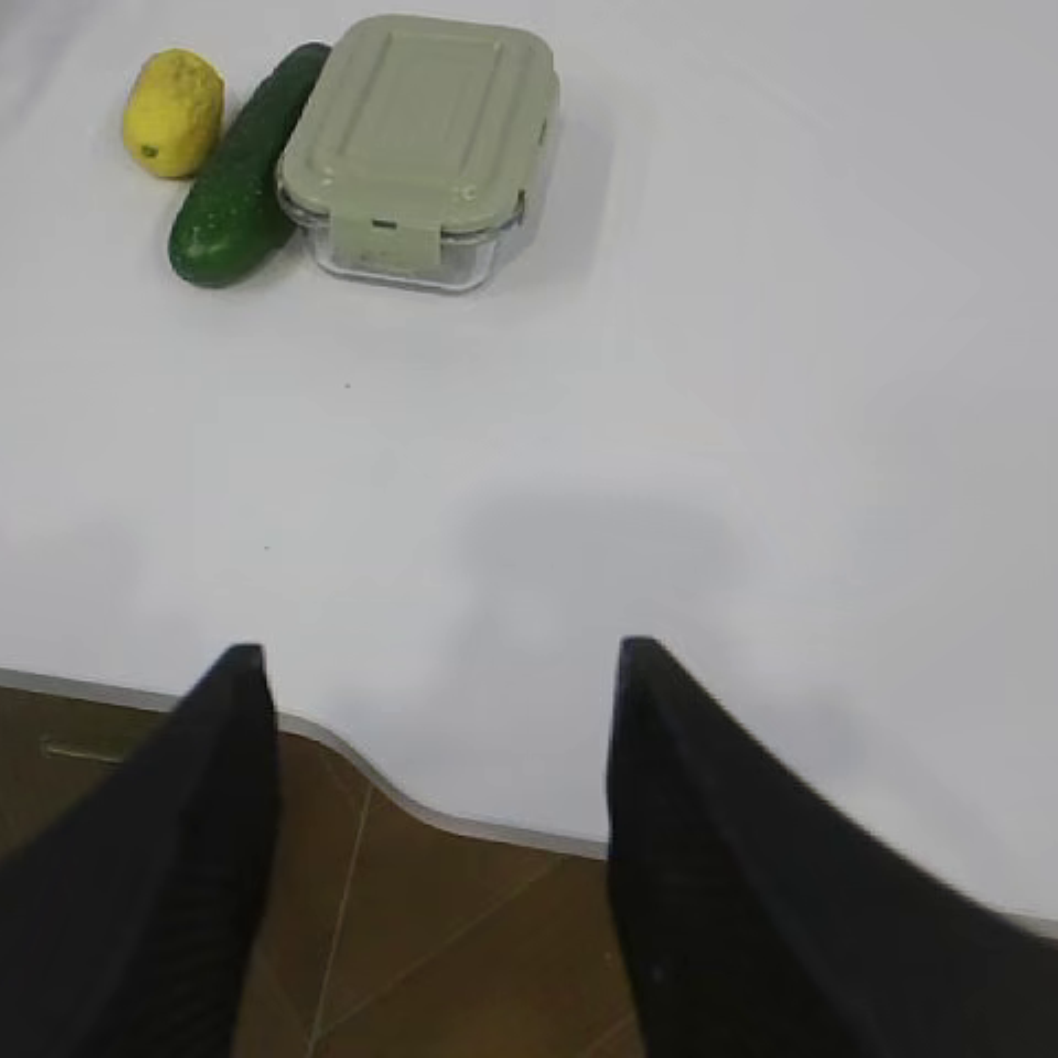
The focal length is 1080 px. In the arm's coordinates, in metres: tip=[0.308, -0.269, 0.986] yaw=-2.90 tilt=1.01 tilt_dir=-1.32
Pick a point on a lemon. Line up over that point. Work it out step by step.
Lemon: pixel (170, 111)
Going straight down, the gripper lands at: (429, 1017)
Error right in the image ≈ -0.115 m
Error up in the image ≈ 0.375 m
Image right, in the arm's axes = (cos(yaw), sin(yaw)) = (cos(-2.90), sin(-2.90)) = (-0.971, -0.239)
Image up, in the arm's axes = (-sin(yaw), cos(yaw)) = (0.239, -0.971)
Move = error right · image right + error up · image up = -0.115 · (-0.971, -0.239) + 0.375 · (0.239, -0.971) = (0.201, -0.337) m
Goal = tip + move = (0.308, -0.269) + (0.201, -0.337) = (0.509, -0.606) m
Length of the move = √(0.201² + (-0.337)²) = 0.392 m
Lined up before moving (within 0.02 m)? 0.392 ≥ 0.02, so no
